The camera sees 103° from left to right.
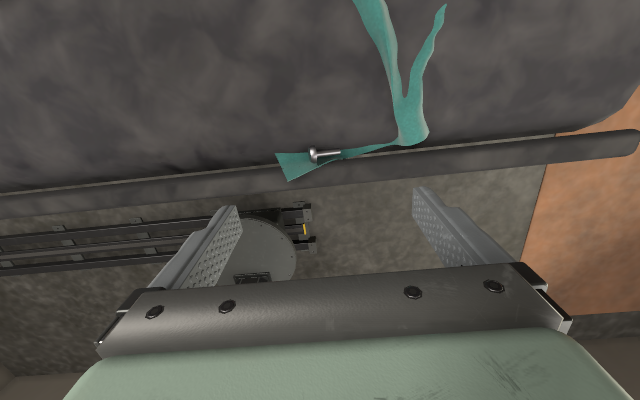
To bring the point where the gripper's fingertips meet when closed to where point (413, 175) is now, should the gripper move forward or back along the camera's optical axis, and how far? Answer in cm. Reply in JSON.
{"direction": "forward", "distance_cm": 12.0}

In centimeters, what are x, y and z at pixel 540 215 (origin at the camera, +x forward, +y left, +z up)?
(125.5, -108.7, -7.6)

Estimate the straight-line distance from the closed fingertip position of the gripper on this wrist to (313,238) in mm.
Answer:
1155

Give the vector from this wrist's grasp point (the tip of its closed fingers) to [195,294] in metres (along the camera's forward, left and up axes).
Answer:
(-0.088, 0.040, -0.022)

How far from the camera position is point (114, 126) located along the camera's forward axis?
0.26m

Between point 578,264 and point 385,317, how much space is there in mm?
1944

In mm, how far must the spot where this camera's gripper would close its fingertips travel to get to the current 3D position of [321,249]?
1227

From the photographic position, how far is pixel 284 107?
0.824 feet

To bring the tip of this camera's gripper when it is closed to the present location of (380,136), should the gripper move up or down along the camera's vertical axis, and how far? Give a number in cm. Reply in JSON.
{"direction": "up", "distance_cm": 7.4}

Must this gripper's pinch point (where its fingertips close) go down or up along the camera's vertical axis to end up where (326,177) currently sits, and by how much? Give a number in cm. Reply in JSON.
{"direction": "up", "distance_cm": 3.2}

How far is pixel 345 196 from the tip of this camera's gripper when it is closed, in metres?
1.07

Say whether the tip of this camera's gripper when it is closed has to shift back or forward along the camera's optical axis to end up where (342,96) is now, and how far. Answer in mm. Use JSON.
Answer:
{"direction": "forward", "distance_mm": 83}

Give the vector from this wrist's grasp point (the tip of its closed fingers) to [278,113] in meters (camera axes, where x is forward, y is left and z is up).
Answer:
(0.090, 0.044, 0.093)

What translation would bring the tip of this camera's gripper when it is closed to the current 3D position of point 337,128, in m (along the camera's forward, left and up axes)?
(0.100, -0.015, 0.080)

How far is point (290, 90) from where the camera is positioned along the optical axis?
0.802ft

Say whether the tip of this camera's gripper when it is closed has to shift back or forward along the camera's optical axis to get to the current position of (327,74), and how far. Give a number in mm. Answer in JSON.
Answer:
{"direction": "forward", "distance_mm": 75}

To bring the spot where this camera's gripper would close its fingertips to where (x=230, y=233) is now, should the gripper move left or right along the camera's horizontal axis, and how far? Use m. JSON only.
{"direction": "left", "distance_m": 0.055}

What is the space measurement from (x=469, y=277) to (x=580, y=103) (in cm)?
30.6

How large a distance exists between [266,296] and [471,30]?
0.28m

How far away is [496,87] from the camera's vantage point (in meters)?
0.24
